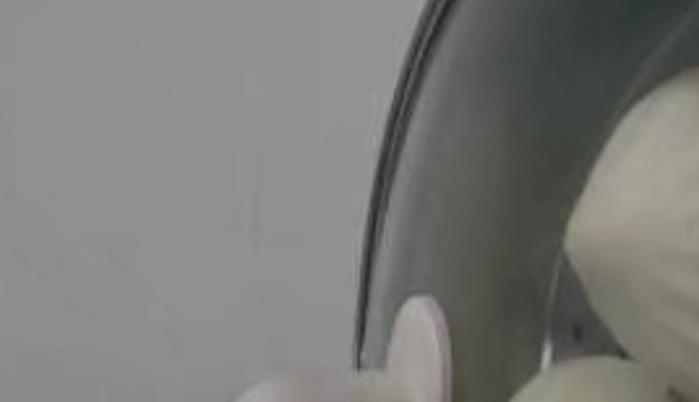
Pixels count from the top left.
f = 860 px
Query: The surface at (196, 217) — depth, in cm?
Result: It's 49.3 cm away.
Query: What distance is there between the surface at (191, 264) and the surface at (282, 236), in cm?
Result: The distance is about 5.5 cm.
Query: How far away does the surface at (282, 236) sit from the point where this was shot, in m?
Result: 0.502 m.
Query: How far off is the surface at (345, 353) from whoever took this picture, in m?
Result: About 0.510 m.
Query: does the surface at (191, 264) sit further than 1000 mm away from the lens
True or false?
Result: False
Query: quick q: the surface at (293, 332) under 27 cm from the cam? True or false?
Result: False
